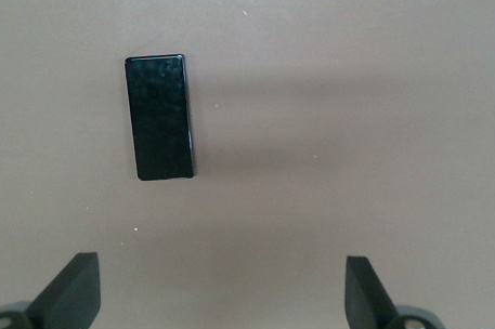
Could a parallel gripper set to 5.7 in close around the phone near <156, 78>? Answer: Yes.
